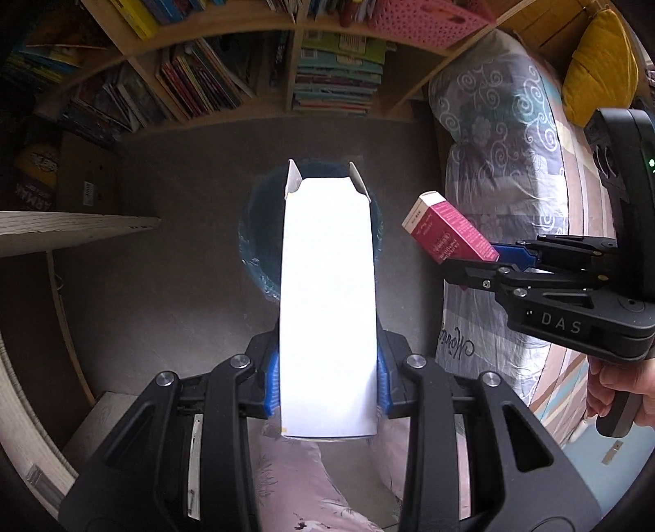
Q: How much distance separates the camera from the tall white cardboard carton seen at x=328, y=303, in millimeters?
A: ~88 millimeters.
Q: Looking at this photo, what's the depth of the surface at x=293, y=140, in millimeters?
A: ~637 millimeters.
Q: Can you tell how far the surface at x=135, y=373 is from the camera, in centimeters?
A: ~57.7 centimeters.
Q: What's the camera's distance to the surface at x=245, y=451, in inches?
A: ~1.8 inches.
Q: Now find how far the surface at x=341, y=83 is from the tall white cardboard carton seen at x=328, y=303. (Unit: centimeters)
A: ~57.2 centimeters.
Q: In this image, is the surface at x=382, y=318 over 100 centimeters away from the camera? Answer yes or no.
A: No.
